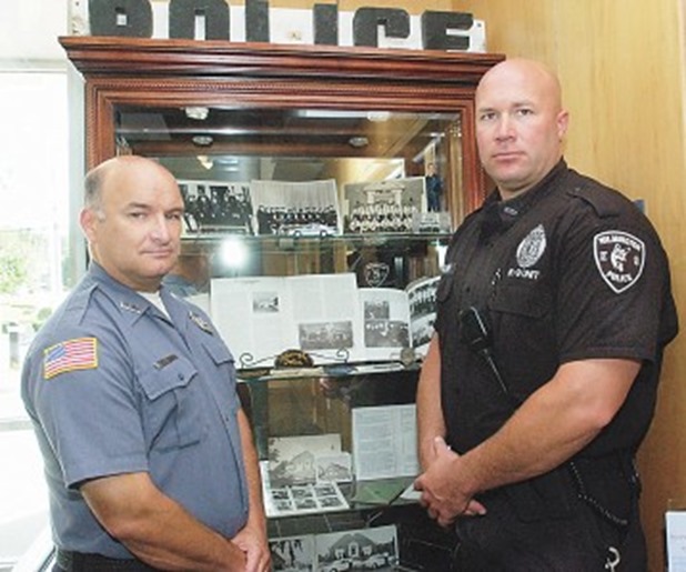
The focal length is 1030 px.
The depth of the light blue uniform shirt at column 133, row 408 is 6.1 feet.
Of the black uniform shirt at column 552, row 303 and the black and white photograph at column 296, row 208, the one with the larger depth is the black and white photograph.
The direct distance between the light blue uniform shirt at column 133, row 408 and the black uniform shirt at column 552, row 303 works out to 2.6 feet.
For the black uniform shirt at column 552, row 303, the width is 1.9 feet.
